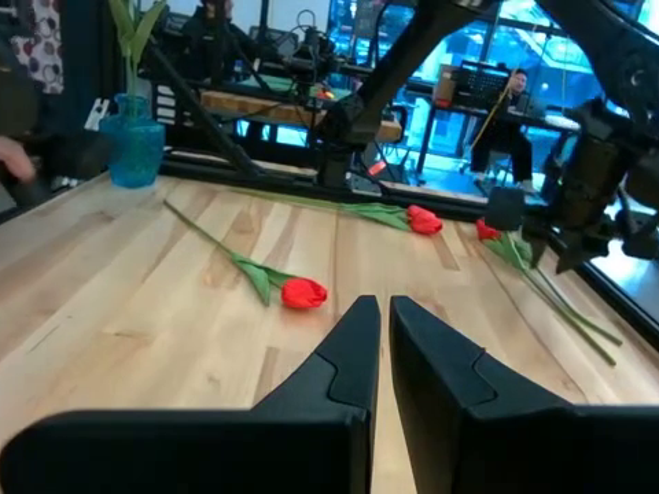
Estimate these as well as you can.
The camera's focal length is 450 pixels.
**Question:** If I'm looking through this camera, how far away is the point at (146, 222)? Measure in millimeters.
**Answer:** 568

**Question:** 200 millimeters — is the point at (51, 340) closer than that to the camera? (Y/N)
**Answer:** N.

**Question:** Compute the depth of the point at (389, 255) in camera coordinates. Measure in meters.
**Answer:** 0.580

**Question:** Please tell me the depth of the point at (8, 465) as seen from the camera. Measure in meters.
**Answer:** 0.035

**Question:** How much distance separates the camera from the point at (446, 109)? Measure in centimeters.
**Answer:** 339.7

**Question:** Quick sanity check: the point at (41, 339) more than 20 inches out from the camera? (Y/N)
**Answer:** N.

